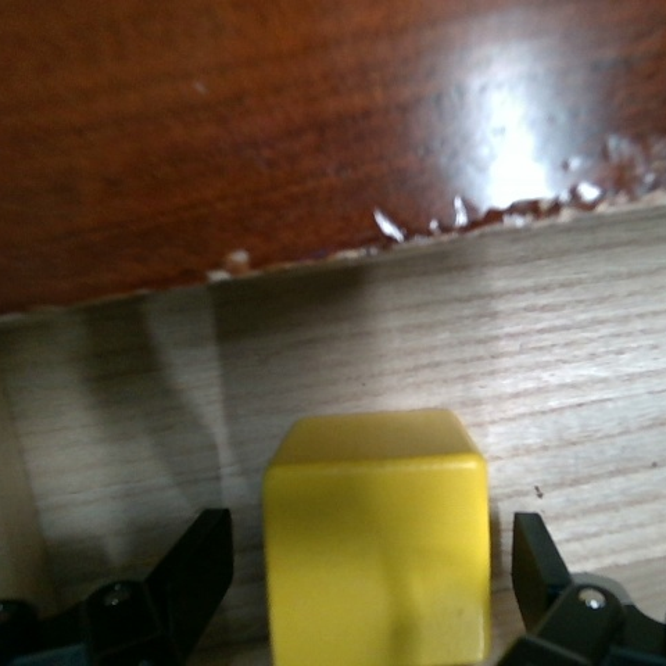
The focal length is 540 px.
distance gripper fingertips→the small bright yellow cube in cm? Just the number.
5
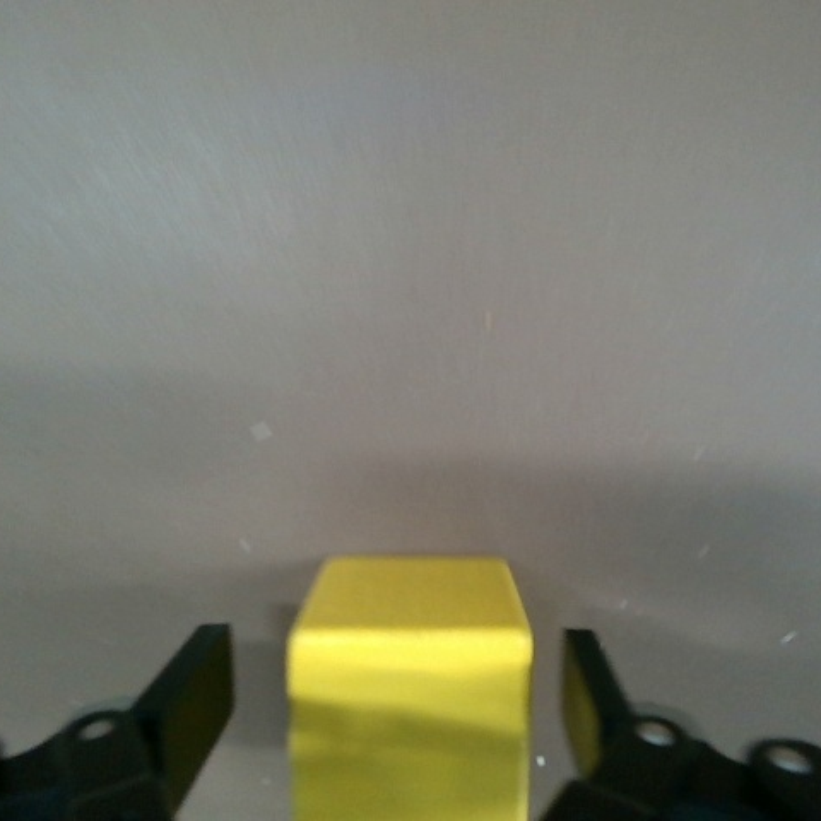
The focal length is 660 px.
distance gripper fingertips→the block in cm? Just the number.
4
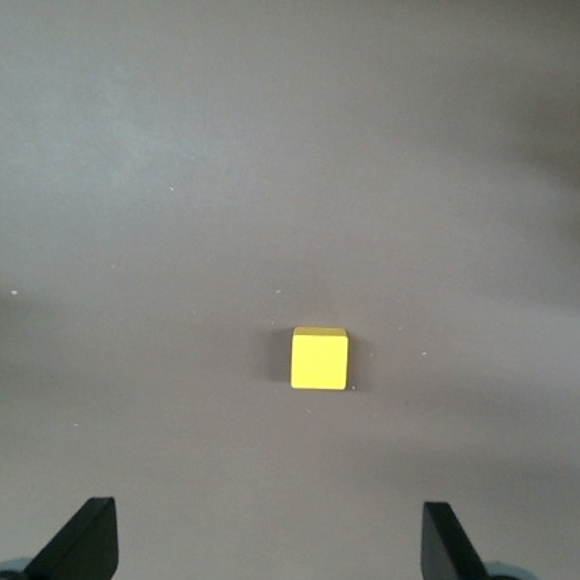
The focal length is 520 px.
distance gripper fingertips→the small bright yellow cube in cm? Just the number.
30
